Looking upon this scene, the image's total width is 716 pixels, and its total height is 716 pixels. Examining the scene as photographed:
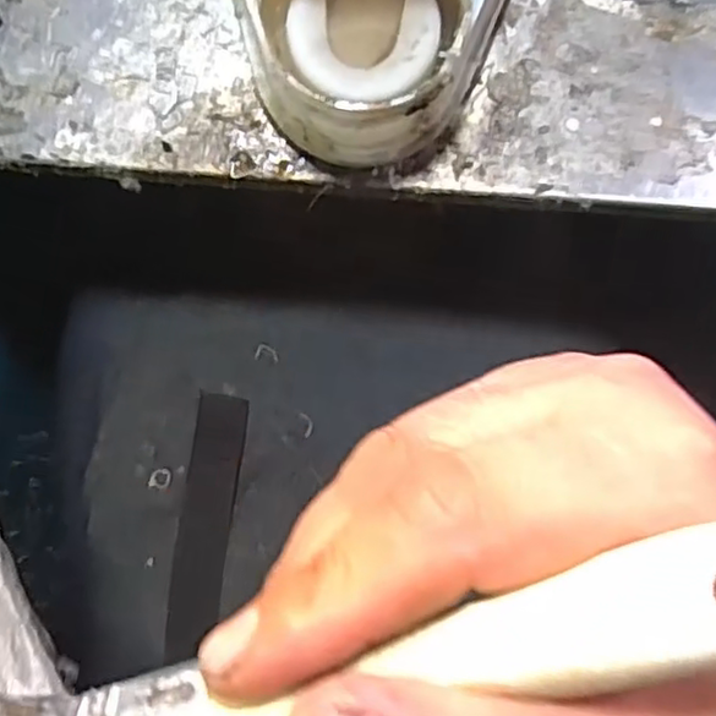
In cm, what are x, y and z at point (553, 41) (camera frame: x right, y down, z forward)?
(9.3, -15.1, 37.3)

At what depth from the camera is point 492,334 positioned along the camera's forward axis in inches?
28.64

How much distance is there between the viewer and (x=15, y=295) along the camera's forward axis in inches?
24.77

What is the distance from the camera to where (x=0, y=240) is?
2.016ft

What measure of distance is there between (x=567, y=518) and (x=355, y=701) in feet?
0.134

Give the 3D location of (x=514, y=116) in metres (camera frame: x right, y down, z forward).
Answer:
(0.074, -0.114, 0.373)

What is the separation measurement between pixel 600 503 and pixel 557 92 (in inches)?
11.76

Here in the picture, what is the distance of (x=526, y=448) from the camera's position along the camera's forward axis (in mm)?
126

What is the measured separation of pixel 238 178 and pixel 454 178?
0.102 metres

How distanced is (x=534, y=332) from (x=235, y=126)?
0.409m

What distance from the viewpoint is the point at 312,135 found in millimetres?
352

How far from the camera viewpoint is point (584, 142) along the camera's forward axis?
0.372 metres

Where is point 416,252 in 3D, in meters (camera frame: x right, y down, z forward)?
(0.055, -0.099, 0.736)

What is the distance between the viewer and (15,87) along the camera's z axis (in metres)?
0.371

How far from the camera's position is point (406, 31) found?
1.092 ft

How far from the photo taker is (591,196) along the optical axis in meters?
0.373

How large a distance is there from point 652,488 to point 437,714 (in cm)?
4.7
